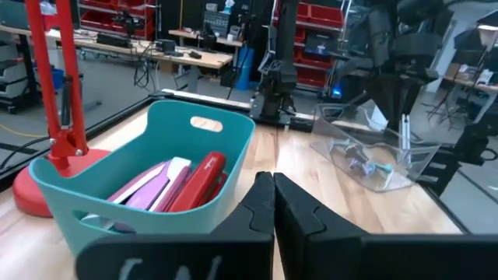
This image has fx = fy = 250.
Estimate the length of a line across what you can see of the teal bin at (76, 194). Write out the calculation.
Real span ≈ 28.6 cm
Edges: (59, 226), (253, 132)
Apparent span = √((253 - 59)² + (226 - 132)²) = 216 px
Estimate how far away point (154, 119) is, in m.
0.429
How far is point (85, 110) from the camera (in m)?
2.716
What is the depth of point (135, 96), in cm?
335.4
